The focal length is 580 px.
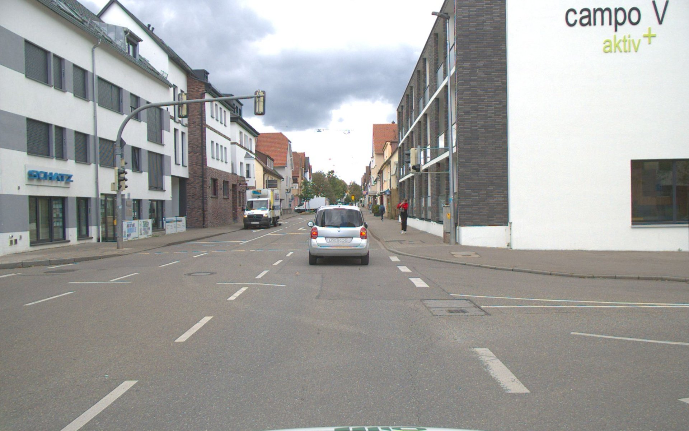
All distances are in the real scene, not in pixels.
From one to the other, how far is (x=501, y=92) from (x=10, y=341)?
1792cm

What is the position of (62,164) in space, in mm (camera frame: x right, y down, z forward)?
(-11909, -1861, 23976)

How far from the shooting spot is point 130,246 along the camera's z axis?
955 inches

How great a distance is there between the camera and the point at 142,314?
8.41 metres

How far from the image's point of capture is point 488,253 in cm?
1855

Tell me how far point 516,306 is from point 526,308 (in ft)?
0.75

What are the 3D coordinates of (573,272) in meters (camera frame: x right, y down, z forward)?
(5.52, 1.41, 14.29)

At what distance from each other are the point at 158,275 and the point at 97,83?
1750cm

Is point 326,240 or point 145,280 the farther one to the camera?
point 326,240

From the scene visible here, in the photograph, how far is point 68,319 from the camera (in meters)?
8.18

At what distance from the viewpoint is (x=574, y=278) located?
44.8ft

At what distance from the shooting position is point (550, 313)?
8.26 m

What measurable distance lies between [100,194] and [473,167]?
17560 millimetres

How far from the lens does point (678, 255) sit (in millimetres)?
18363

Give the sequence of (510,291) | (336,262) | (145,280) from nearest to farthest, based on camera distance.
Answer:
(510,291)
(145,280)
(336,262)

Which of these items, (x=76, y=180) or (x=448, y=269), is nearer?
(x=448, y=269)

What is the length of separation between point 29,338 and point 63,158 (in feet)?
63.8

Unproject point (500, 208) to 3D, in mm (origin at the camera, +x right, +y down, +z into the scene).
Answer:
(5429, -109, 20985)

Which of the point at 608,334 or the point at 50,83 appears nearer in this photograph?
the point at 608,334

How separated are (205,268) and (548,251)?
11.1 m

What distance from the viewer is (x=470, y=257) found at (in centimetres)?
1736

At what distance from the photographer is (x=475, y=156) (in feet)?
69.0

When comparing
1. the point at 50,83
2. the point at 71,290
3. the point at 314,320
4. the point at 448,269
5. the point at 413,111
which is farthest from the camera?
the point at 413,111
